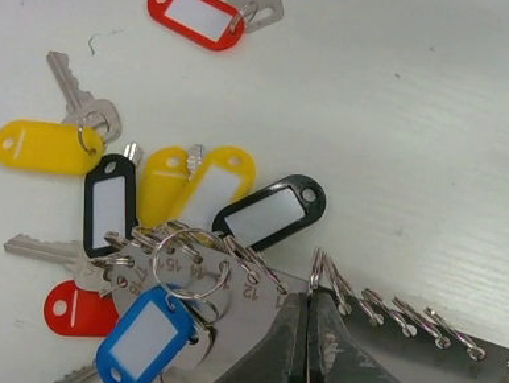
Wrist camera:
Horizontally in the frame, is the red-tagged key at column 181, row 7 to the right or left of the hand? -> left
In the picture, is the yellow-tagged key at column 222, row 181 further left or further right than the yellow tag at column 40, row 145? -> right
Horizontally, is the blue-tagged key at column 145, row 340 to the left or right of the gripper in the frame? -> left
Suppose the gripper extends 1.2 in forward. Do the fingertips end up short of the point level with the yellow-tagged key at column 222, row 181? True or false? -> True
